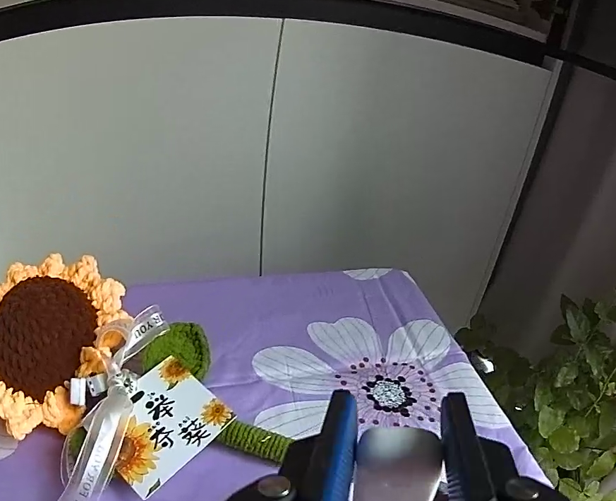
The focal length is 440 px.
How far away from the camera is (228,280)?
53.8 cm

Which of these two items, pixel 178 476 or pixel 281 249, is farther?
pixel 281 249

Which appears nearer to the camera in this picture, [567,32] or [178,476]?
[178,476]

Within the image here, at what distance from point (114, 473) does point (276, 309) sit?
10.45 inches

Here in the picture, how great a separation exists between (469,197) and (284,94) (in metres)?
0.428

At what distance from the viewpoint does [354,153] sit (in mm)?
715

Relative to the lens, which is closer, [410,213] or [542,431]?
[542,431]

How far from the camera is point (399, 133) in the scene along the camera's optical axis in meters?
0.715

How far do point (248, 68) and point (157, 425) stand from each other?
492 mm

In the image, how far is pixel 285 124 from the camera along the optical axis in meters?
0.661

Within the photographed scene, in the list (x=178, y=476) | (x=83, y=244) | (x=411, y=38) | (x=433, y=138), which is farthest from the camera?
(x=433, y=138)

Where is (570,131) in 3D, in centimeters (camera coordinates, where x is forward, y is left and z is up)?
(74.5, -51.9, 26.1)

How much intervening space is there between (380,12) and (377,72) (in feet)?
0.331

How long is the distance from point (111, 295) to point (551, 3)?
865mm

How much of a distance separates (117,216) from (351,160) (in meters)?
0.400

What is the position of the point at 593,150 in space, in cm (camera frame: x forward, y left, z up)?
(69.4, -53.8, 21.1)

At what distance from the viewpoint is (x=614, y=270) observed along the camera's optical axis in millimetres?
655

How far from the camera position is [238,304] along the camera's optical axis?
19.71 inches

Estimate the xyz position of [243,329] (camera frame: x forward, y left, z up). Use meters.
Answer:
(0.466, 0.073, -0.084)

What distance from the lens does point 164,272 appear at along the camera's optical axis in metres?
0.743

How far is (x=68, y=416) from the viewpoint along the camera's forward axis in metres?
0.320

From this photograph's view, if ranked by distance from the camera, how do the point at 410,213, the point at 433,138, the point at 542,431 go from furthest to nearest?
the point at 410,213
the point at 433,138
the point at 542,431

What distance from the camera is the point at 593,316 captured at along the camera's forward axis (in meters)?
0.549
